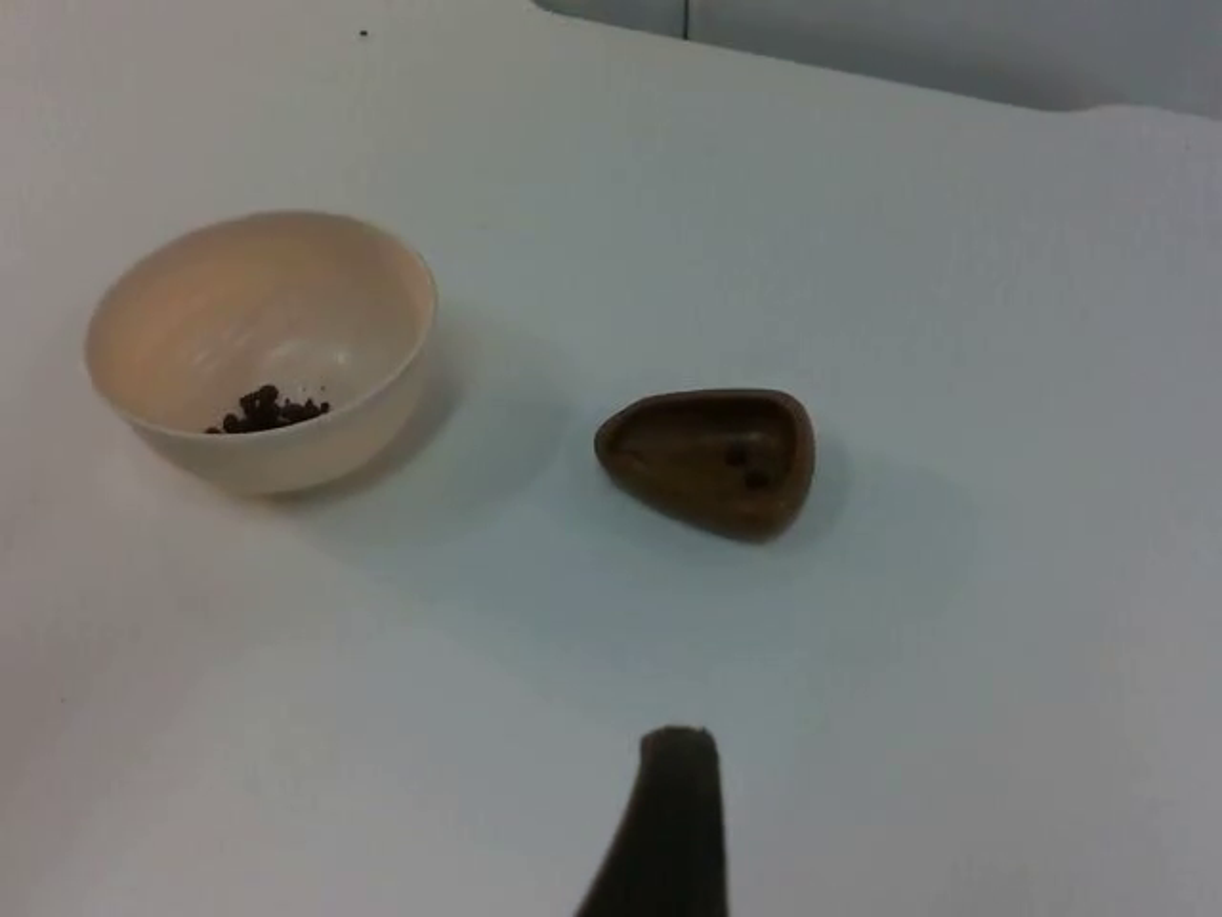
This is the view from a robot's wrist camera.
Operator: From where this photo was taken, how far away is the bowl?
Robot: 55.4 cm.
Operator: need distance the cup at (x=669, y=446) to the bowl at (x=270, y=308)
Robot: 20.2 cm.
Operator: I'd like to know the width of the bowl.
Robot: 13.9 cm.
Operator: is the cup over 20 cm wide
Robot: No.
